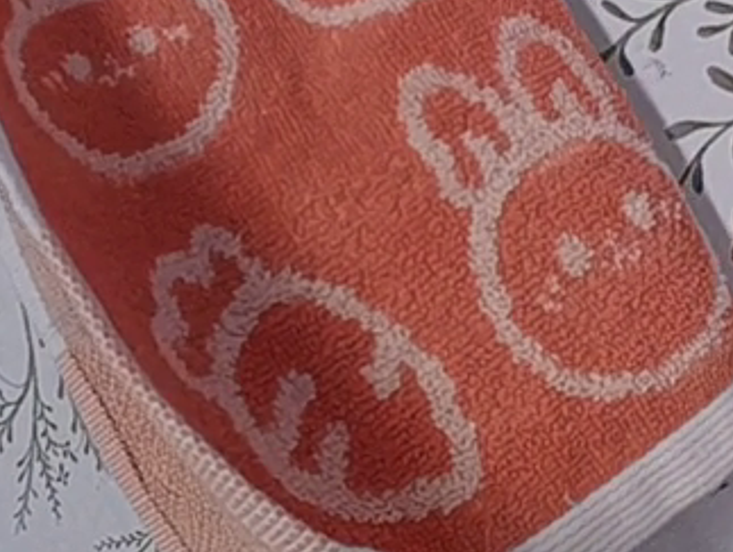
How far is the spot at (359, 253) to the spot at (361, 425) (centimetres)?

3.1

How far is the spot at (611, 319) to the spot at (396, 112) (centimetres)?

5.4

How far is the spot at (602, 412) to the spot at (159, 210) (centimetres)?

8.9

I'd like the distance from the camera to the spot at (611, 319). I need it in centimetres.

13.2

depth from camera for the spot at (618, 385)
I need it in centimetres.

13.1

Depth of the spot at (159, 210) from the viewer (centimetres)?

14.2

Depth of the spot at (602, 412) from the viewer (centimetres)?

13.0

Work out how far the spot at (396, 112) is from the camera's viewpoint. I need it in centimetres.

14.1

